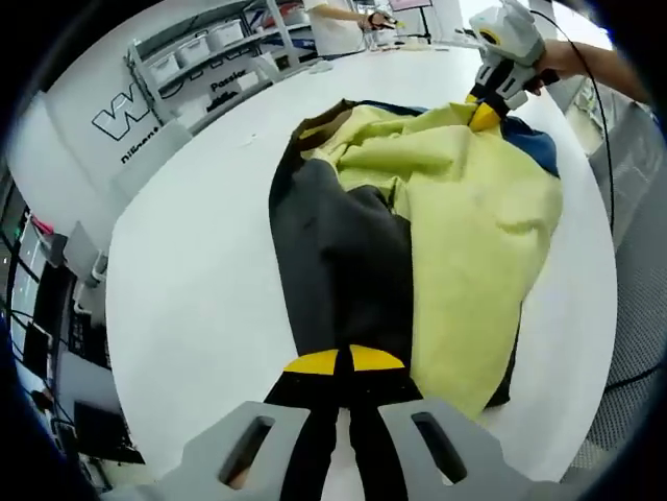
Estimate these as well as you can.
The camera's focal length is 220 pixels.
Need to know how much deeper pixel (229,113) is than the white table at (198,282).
I'd say 53.8cm.
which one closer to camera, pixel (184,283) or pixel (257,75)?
Going with pixel (184,283).
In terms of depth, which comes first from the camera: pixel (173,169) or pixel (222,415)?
Pixel (222,415) is nearer the lens.
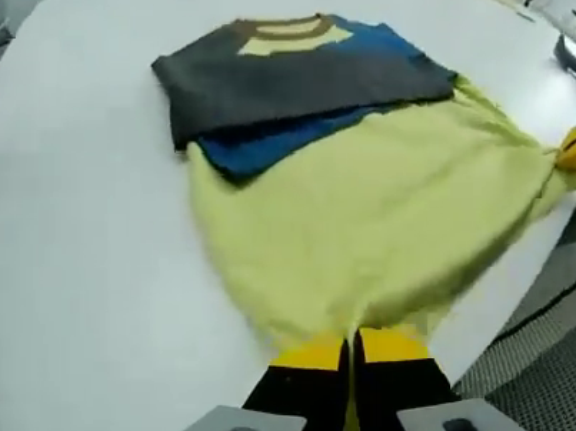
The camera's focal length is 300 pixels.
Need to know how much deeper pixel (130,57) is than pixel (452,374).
I'd say 15.0cm.
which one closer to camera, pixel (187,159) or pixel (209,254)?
Going with pixel (209,254).
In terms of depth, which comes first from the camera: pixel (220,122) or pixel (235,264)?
Pixel (235,264) is nearer the lens.
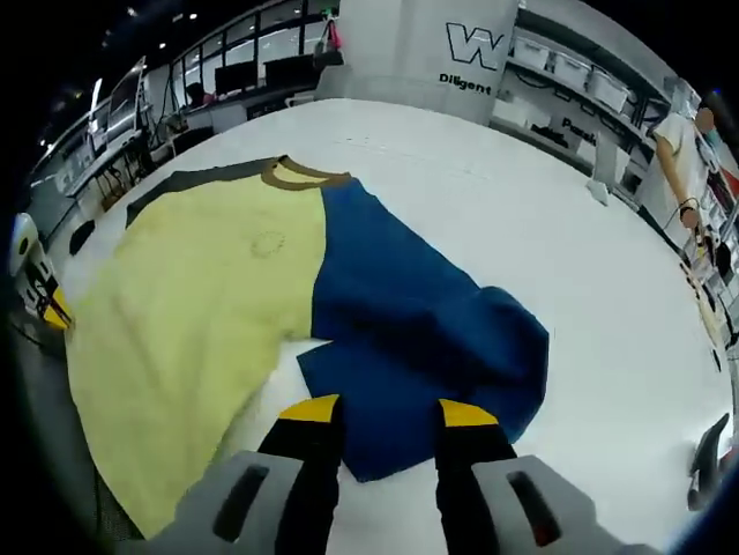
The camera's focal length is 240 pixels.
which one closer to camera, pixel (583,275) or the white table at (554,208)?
Going with pixel (583,275).
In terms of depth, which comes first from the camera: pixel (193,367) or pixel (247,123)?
Pixel (193,367) is nearer the lens.
